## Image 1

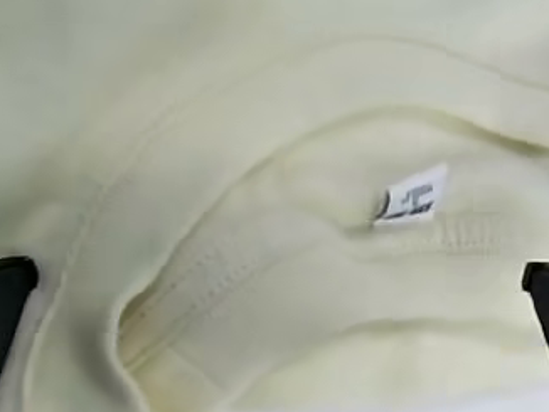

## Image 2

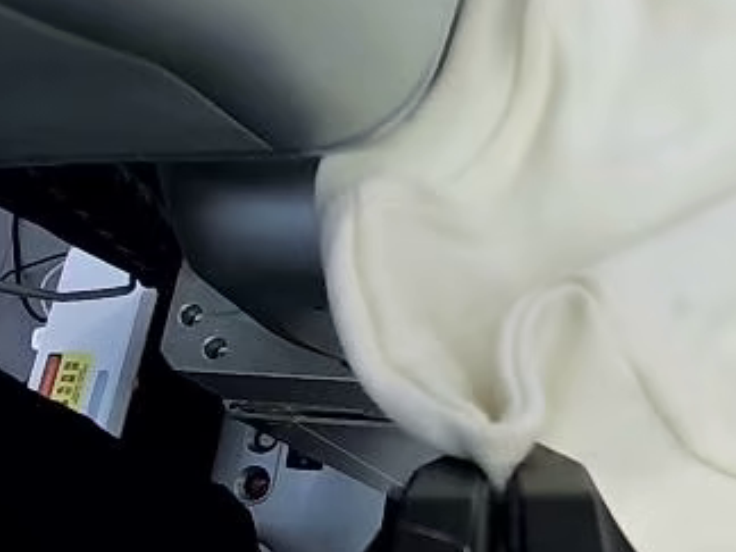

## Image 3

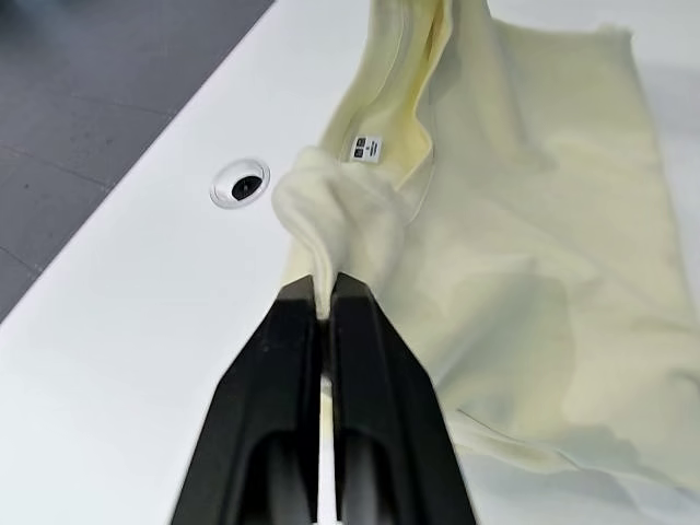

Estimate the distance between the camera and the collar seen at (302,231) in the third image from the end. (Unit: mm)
Relative to the camera, the collar seen at (302,231) in the third image from the end sits at a depth of 110 millimeters.
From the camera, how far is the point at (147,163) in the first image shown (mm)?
Looking through the camera, the point at (147,163) in the first image shown is about 101 millimeters away.
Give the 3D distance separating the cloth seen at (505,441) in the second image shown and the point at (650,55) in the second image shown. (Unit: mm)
Measured point to point, the cloth seen at (505,441) in the second image shown and the point at (650,55) in the second image shown are 95 millimeters apart.
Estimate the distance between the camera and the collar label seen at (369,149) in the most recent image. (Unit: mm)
The image puts the collar label seen at (369,149) in the most recent image at a depth of 181 millimeters.
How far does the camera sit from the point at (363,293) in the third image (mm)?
From the lens, the point at (363,293) in the third image is about 76 millimeters away.
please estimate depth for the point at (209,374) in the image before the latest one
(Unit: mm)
From where the picture was taken, the point at (209,374) in the image before the latest one is about 252 millimeters away.
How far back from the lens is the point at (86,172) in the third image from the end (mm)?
In camera coordinates, the point at (86,172) in the third image from the end has a depth of 100 millimeters.
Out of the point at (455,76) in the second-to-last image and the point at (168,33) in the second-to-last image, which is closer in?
Between the point at (455,76) in the second-to-last image and the point at (168,33) in the second-to-last image, the lens is nearest to the point at (168,33) in the second-to-last image.
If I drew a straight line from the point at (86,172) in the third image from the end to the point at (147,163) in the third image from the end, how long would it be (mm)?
The distance from the point at (86,172) in the third image from the end to the point at (147,163) in the third image from the end is 12 millimeters.
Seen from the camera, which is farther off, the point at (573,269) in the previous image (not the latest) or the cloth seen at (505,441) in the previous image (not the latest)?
Comparing how far the point at (573,269) in the previous image (not the latest) and the cloth seen at (505,441) in the previous image (not the latest) are from the camera, the farther is the point at (573,269) in the previous image (not the latest).
